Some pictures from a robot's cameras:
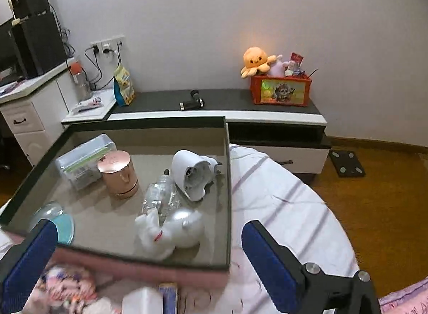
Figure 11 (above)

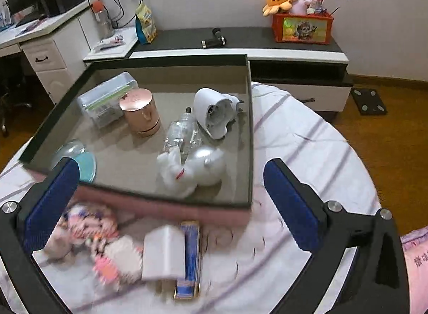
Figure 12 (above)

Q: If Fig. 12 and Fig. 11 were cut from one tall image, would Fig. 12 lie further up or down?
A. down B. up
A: A.
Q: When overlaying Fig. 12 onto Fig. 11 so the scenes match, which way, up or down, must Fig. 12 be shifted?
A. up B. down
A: B.
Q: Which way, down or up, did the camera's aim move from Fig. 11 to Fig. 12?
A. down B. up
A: A.
